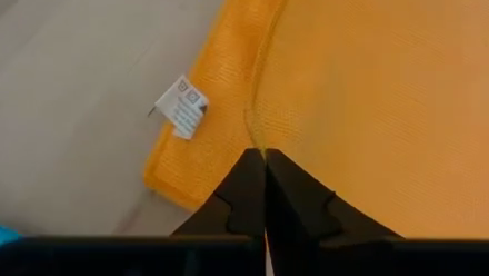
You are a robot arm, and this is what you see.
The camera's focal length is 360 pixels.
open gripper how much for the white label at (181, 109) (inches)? My estimate is 0.9 inches.
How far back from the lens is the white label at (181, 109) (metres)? It's 0.176 metres away.
